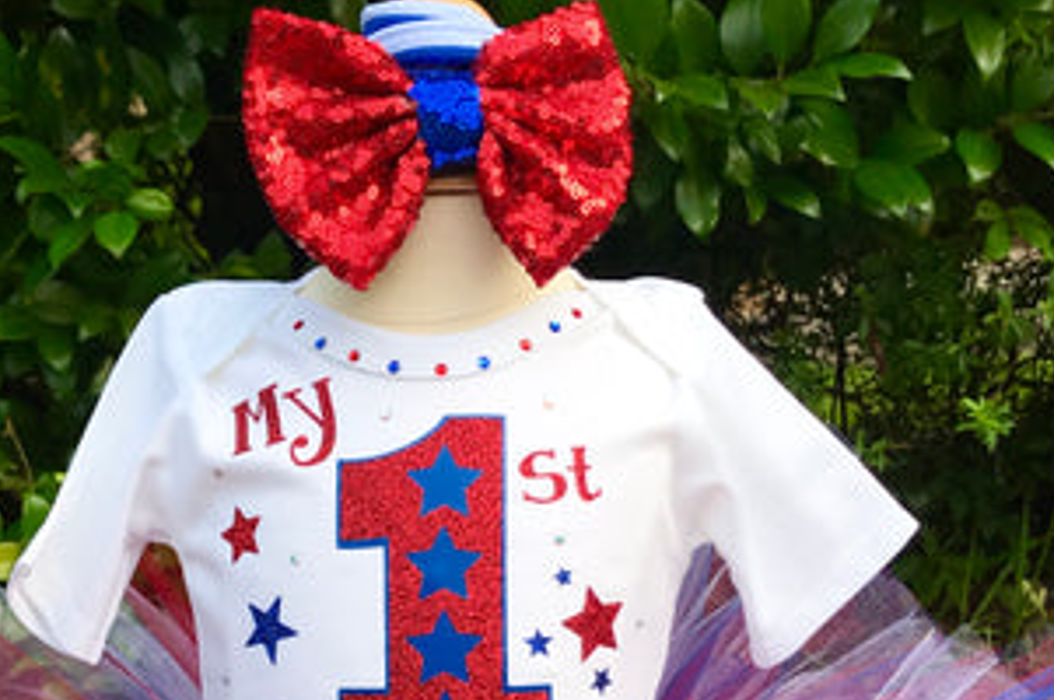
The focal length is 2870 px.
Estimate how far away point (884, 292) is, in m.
1.533
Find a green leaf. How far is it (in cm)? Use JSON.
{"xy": [786, 12], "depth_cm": 119.0}
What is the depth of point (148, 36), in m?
1.258
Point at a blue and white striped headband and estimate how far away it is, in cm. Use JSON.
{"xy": [435, 68], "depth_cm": 89.9}
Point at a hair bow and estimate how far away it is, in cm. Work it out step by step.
Location: (425, 124)
Edge pixels: (246, 134), (628, 138)
Size in pixels = √((628 - 246)² + (138 - 134)²) = 382 px
Real size ≈ 11.9 cm
Depth = focal length · real size / size in pixels = 2870 · 11.9 / 382 = 89.4 cm
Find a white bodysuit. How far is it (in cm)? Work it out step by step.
Location: (446, 589)
Edge pixels: (19, 610), (908, 533)
Size in pixels = √((908 - 19)² + (610 - 533)²) = 892 px
Real size ≈ 28.4 cm
Depth = focal length · real size / size in pixels = 2870 · 28.4 / 892 = 91.4 cm
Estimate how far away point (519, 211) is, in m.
0.888
